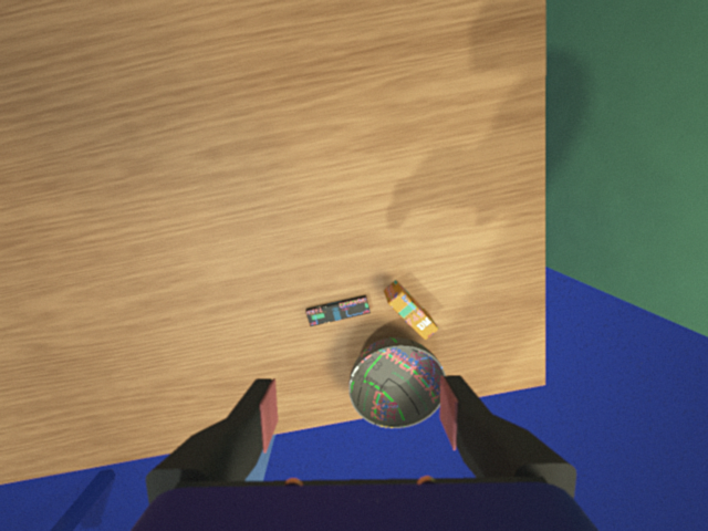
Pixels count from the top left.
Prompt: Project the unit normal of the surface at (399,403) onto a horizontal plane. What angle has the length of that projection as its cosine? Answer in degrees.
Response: 33

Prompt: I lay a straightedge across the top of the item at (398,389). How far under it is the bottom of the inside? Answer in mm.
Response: 42

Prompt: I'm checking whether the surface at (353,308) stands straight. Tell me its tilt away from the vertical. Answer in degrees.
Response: 89

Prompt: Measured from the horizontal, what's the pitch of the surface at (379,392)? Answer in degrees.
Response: 44

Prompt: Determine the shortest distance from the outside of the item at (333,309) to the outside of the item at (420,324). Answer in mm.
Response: 20

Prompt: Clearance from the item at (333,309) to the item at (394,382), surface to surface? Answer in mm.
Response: 33

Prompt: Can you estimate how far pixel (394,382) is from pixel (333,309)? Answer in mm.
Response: 129

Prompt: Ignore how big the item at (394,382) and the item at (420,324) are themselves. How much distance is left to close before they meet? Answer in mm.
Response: 8

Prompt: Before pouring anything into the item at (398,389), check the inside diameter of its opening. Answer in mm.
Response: 105

